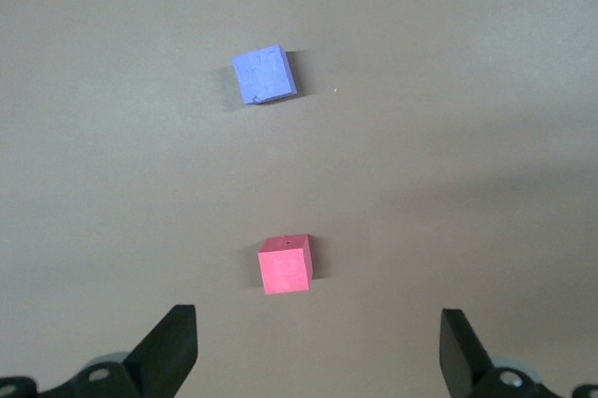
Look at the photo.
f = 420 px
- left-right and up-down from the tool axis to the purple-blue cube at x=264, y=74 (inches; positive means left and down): (+3.5, -6.1)
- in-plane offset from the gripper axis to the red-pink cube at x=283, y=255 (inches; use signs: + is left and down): (+2.8, +3.0)
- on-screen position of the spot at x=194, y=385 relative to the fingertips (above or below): below
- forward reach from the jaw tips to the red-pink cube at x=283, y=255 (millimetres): 372
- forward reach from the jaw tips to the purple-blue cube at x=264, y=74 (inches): 14.0
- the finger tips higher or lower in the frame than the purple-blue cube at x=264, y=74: lower
